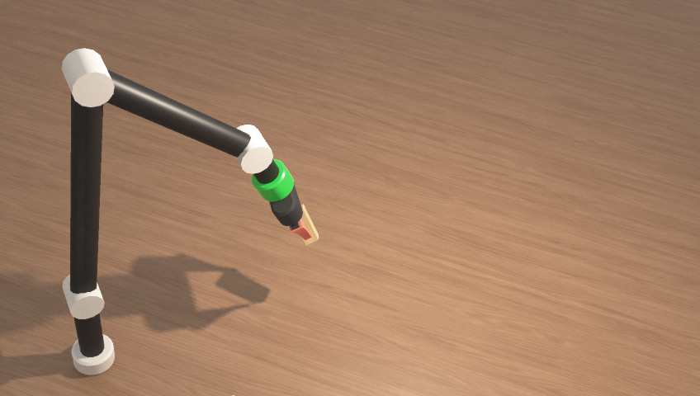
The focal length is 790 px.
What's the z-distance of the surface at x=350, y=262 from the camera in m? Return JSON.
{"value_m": 1.66}

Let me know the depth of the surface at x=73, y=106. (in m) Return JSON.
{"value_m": 1.05}

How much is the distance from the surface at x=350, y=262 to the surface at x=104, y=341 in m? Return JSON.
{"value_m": 0.52}

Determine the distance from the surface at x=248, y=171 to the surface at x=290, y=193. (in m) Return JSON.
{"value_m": 0.11}

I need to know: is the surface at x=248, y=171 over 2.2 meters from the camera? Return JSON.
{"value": false}

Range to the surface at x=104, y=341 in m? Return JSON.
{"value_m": 1.41}

